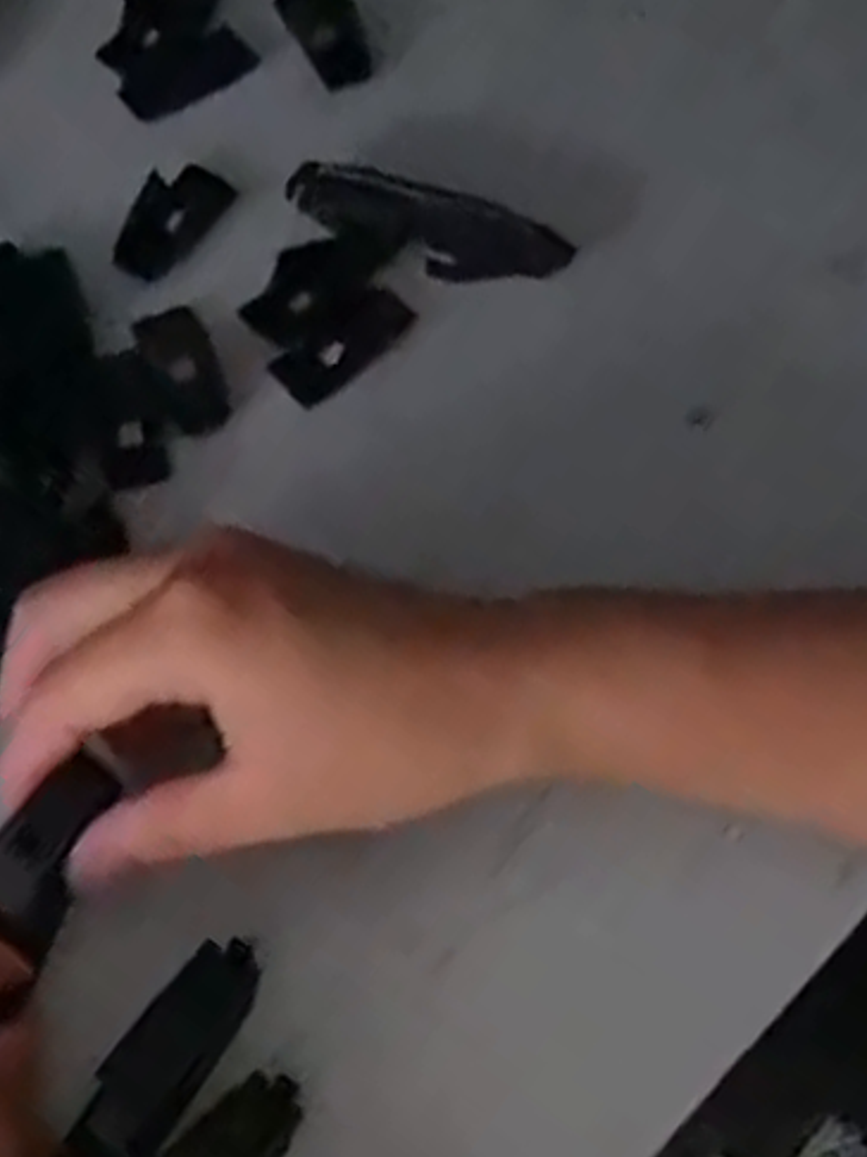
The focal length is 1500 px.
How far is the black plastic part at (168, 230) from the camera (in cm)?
43.7
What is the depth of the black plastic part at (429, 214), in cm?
42.6
